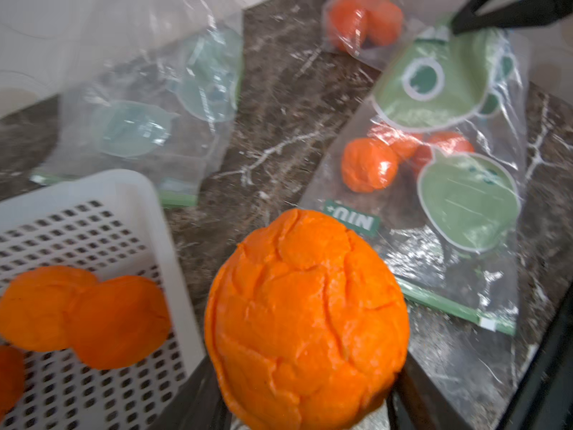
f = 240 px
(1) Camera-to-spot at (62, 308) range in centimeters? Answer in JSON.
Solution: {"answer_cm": 21.4}
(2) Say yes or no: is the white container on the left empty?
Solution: No, there are orange items inside it.
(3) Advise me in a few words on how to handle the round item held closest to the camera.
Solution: Grip it gently to avoid squashing it.
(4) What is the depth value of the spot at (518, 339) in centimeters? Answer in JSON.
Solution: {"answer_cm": 24.7}
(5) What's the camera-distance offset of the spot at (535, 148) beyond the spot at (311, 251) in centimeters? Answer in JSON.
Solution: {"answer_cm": 27.6}
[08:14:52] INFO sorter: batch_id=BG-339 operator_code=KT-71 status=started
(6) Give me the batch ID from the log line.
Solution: The batch ID is BG-339.
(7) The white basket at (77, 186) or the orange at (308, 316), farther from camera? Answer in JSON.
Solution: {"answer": "white basket"}
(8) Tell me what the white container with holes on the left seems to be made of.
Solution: It seems to be made of plastic.
